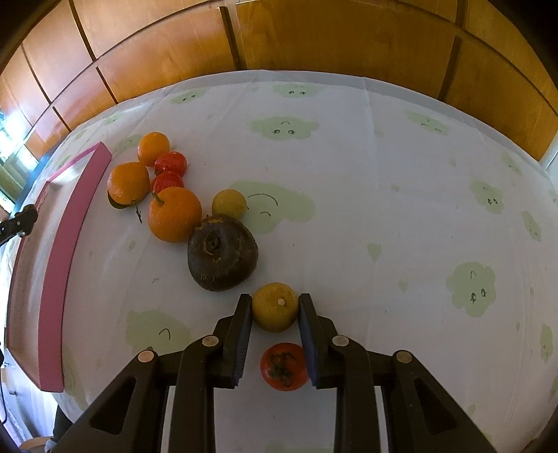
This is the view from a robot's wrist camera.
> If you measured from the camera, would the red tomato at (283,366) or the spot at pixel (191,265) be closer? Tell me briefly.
Closer: the red tomato at (283,366)
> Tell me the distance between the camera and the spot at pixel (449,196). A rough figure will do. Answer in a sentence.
That's 15 centimetres.
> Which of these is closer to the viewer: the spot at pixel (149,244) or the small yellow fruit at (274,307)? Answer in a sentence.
The nearer one is the small yellow fruit at (274,307).
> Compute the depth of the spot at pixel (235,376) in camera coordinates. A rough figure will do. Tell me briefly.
Close to 7 centimetres.
